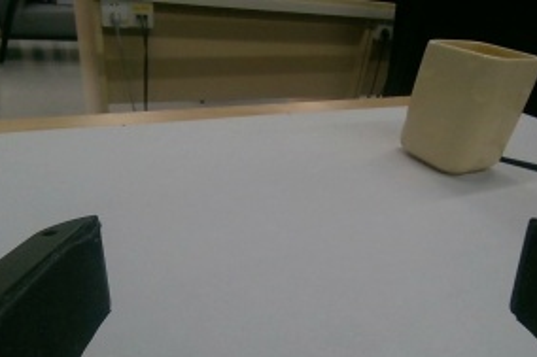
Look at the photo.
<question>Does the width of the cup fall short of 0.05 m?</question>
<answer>nope</answer>
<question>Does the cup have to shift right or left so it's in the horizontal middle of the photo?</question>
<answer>left</answer>
